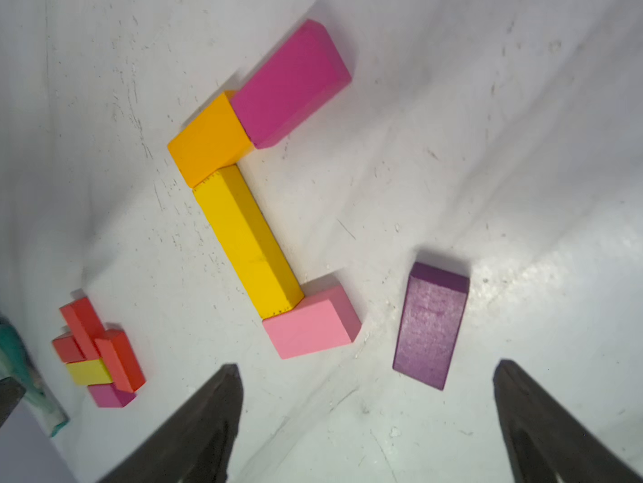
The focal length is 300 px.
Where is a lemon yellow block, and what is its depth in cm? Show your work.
Position in the image: (223, 195)
Opposite edges: (212, 174), (284, 311)
Span in the image = √((284 − 212)² + (311 − 174)²) = 155 px
Physical span ≈ 8.9 cm
Distance = focal length × physical span / span in the image = 300 × 8.9 / 155 = 17.2 cm
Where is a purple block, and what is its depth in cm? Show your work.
Position in the image: (437, 289)
Opposite edges: (414, 378), (442, 270)
Span in the image = √((442 − 414)² + (378 − 270)²) = 112 px
Physical span ≈ 6.0 cm
Distance = focal length × physical span / span in the image = 300 × 6.0 / 112 = 16.1 cm
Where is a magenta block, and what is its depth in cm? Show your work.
Position in the image: (302, 77)
Opposite edges: (241, 124), (335, 45)
Span in the image = √((335 − 241)² + (124 − 45)²) = 123 px
Physical span ≈ 6.2 cm
Distance = focal length × physical span / span in the image = 300 × 6.2 / 123 = 15.1 cm
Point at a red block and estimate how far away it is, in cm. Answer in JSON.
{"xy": [118, 355], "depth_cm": 30.2}
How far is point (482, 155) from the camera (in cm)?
13.6
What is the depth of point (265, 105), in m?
0.153
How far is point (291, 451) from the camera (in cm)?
25.5
